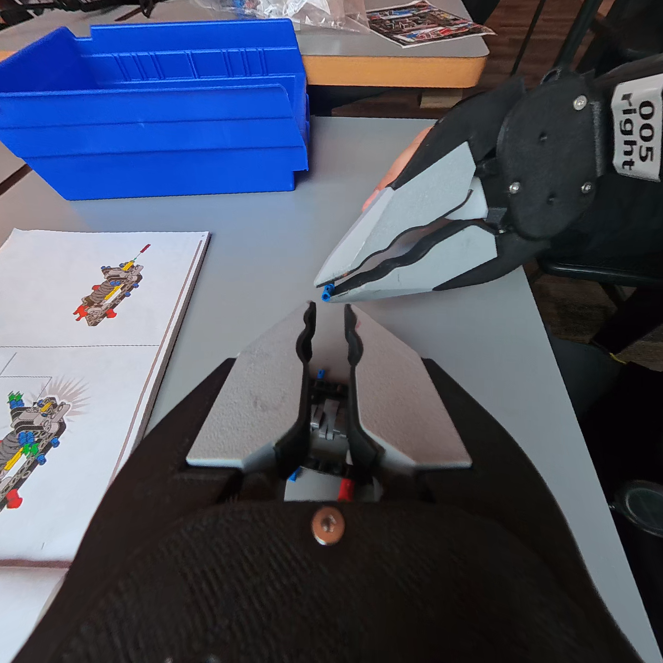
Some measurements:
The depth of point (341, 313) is 23.2 centimeters.
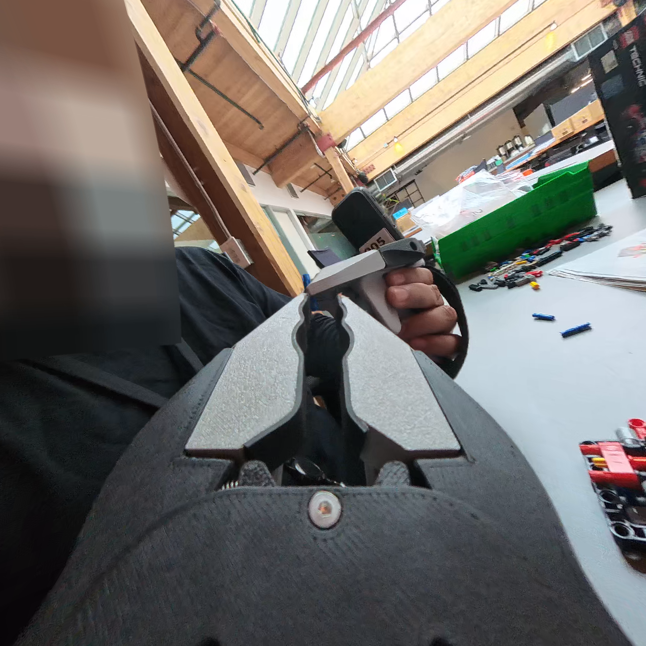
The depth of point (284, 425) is 6.9 centimeters.
